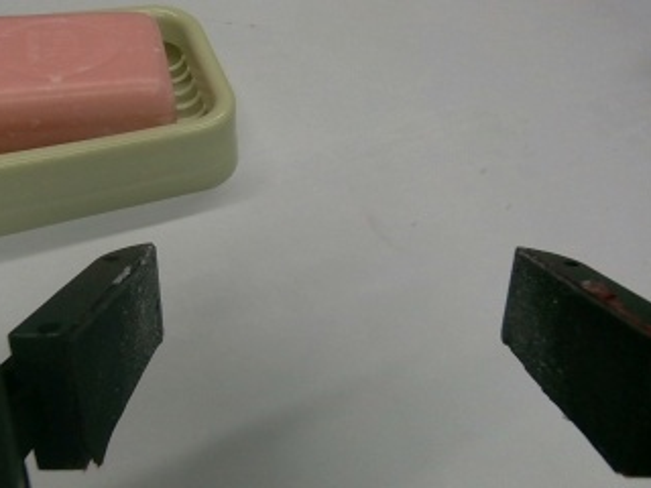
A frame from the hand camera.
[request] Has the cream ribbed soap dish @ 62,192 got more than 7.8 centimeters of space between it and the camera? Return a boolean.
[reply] true
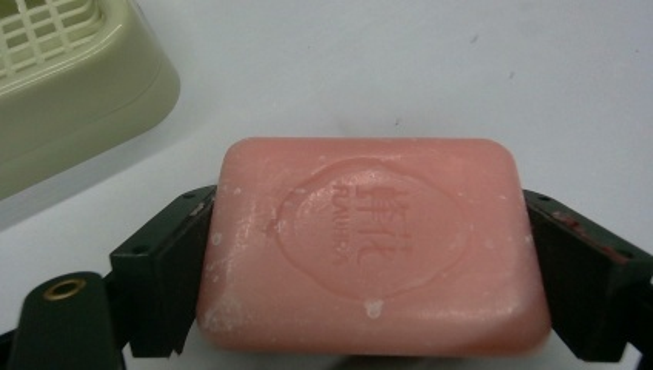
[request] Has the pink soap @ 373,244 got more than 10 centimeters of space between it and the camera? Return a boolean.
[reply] false
